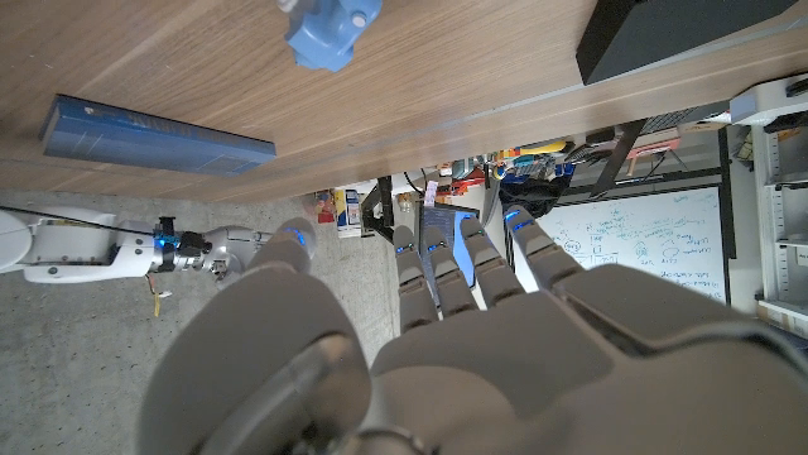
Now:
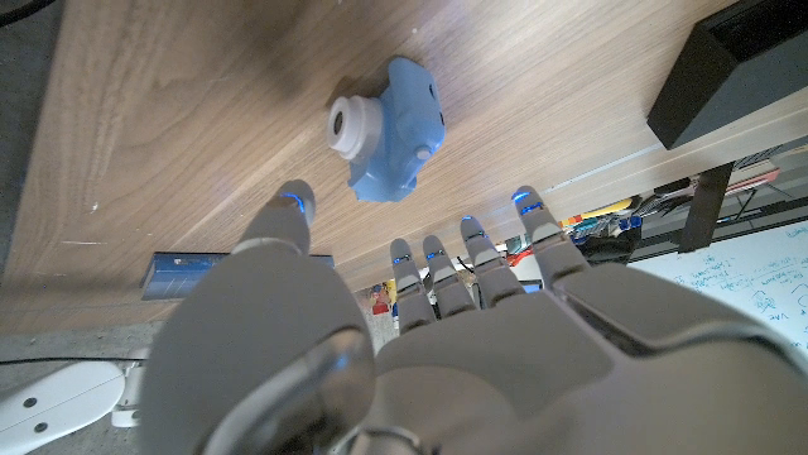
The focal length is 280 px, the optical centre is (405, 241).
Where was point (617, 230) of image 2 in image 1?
[552, 175]
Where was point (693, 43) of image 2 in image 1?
out of view
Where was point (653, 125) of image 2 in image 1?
[579, 59]
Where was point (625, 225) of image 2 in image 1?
[559, 171]
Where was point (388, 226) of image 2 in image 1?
[333, 119]
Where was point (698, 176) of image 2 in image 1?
[621, 130]
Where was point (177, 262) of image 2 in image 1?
[88, 111]
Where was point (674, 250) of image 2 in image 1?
[592, 201]
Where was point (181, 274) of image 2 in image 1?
[94, 128]
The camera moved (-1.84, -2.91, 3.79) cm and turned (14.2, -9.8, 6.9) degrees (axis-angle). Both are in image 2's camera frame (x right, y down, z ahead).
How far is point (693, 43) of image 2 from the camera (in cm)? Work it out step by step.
Match in image 1: out of view, so can't triangulate
Depth ≈ 19.3 cm
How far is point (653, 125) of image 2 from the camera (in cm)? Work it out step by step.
Match in image 1: (579, 59)
Lens distortion: small, but non-square pixels can throw off triangulation
Depth ≈ 28.3 cm
